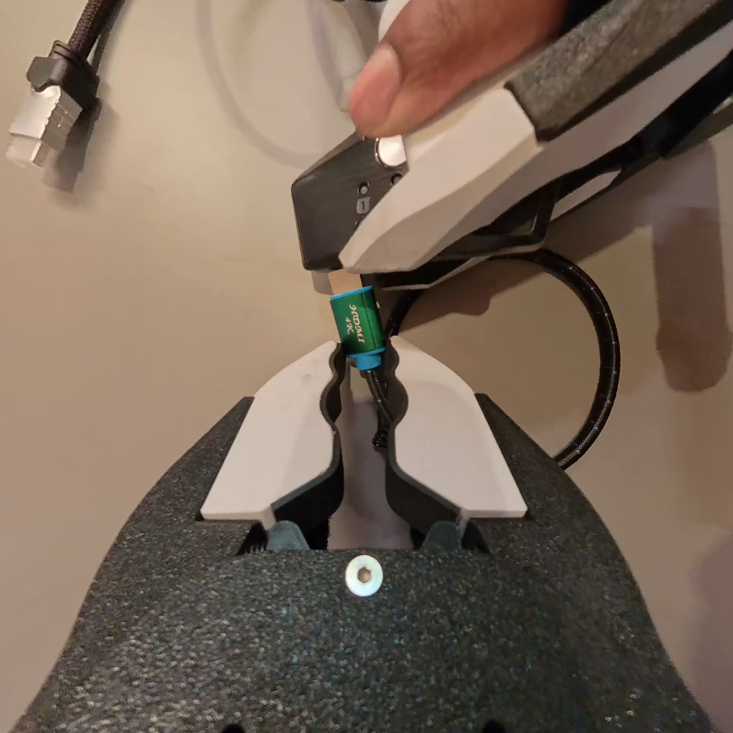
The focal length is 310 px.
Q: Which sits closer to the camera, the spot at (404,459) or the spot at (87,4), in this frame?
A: the spot at (404,459)
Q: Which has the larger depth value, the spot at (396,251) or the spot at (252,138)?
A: the spot at (252,138)
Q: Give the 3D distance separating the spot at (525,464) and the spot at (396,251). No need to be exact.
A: around 6 cm
